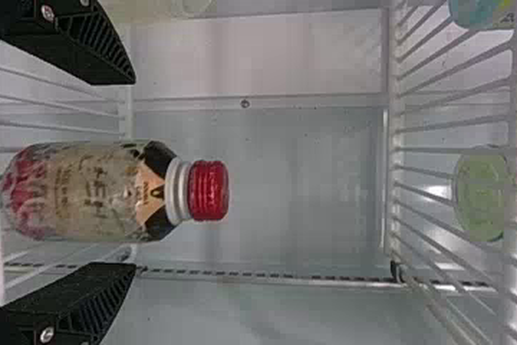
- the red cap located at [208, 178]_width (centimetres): 2.3
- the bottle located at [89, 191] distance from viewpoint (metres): 0.172
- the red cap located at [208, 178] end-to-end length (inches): 1.3
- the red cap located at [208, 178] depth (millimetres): 180
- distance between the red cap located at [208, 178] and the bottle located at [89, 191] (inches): 2.6
